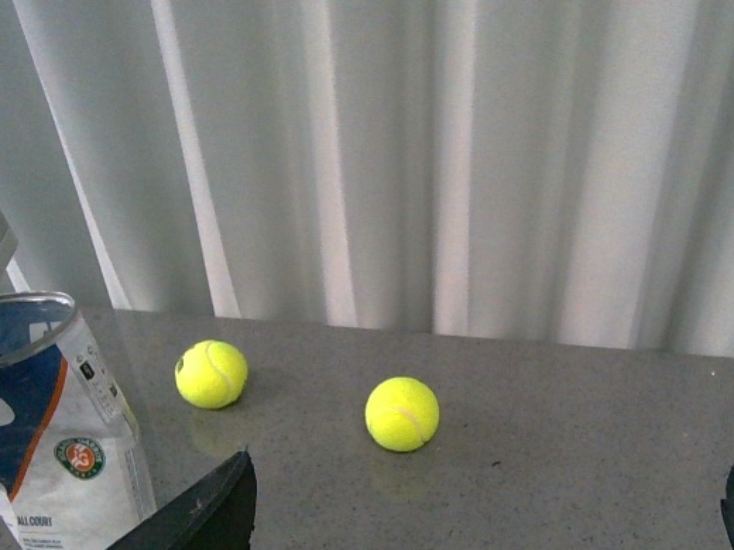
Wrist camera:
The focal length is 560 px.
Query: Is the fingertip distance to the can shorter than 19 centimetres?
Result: No.
